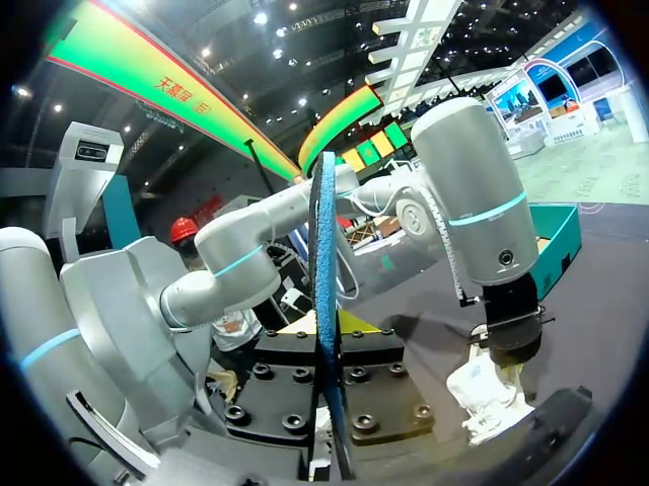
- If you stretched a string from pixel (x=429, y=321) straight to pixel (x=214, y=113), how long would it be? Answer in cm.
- ~660.5 cm.
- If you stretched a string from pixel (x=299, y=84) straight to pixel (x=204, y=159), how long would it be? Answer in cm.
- ~416.0 cm.
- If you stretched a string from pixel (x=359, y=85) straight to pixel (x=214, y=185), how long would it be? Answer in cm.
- ~633.6 cm.
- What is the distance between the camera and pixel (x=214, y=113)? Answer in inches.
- ~188.0 in.
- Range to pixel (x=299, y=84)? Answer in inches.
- ~213.8 in.
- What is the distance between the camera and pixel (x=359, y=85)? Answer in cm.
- ~627.4 cm.
